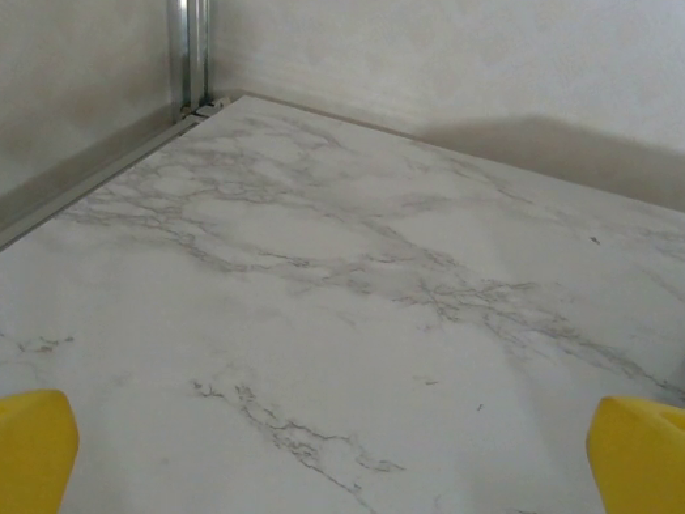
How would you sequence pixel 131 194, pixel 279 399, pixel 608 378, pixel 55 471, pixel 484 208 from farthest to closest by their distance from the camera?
pixel 484 208 → pixel 131 194 → pixel 608 378 → pixel 279 399 → pixel 55 471

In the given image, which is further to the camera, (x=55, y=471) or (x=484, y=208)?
(x=484, y=208)

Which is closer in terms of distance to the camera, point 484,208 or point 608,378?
point 608,378

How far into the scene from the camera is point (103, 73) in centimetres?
41.8

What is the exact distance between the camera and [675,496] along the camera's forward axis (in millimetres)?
73

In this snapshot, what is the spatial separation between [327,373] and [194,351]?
65mm

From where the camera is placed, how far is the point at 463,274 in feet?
1.063

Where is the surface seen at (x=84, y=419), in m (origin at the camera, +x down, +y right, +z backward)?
(0.067, -0.106, -0.205)

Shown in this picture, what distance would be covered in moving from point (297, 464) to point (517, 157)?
1.210ft

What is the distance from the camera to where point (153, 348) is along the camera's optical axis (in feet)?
0.786

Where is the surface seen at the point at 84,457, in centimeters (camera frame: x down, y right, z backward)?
(7.7, -10.0, -19.3)

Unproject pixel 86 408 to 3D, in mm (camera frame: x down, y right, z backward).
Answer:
(63, -107, -209)

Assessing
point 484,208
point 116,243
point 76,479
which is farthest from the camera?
point 484,208

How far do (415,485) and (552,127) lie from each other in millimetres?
356

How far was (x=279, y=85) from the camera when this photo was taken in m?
0.514

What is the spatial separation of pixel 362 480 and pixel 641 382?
0.164 metres

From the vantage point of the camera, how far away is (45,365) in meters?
0.223

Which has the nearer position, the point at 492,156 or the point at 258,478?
the point at 258,478

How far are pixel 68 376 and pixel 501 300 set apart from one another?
0.768ft

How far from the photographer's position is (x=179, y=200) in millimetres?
343

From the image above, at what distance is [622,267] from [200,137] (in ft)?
1.100

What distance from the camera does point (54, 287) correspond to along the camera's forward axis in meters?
0.262

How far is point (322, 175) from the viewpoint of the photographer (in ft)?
1.307
